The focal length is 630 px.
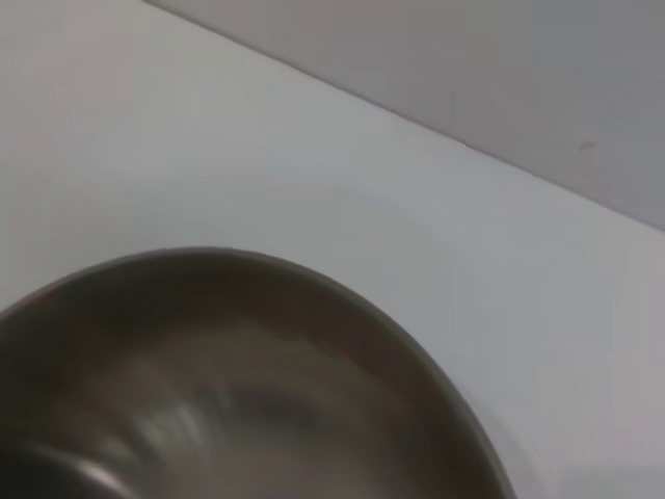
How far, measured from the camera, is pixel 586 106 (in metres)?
0.359

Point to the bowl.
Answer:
[208,395]

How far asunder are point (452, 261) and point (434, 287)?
22mm

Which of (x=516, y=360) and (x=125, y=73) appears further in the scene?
(x=125, y=73)

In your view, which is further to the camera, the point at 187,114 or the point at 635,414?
the point at 187,114

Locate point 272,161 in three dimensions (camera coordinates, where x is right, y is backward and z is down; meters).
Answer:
(-0.044, -0.415, -0.059)

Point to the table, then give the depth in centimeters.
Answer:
[156, 125], 42.9 centimeters

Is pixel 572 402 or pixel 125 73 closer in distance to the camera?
pixel 572 402

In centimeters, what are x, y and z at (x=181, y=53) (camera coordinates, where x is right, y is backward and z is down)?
(-11.7, -47.0, -14.6)

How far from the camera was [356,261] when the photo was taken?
37.1cm

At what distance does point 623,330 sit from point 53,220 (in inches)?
13.13

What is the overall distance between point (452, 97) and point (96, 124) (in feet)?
0.776

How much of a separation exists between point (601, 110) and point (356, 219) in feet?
0.500

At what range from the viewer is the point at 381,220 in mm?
391

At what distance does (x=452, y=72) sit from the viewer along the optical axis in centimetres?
38.7

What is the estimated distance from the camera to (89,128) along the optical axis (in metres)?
0.423

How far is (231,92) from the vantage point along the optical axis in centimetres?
45.2

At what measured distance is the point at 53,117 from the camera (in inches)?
16.76

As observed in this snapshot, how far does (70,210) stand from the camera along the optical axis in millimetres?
380
